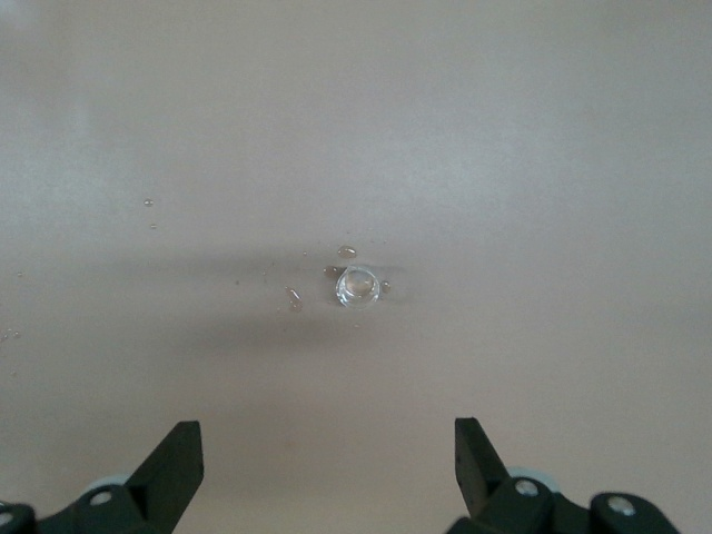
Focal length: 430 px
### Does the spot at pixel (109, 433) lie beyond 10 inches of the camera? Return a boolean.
true

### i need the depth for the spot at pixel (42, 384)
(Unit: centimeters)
approx. 59.6 centimeters

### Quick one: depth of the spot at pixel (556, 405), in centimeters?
approx. 58.5 centimeters

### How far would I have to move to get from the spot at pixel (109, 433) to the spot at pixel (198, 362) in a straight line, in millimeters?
approx. 171 millimeters

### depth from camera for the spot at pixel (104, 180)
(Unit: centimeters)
approx. 55.4 centimeters

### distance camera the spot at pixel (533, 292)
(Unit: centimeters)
approx. 56.3 centimeters

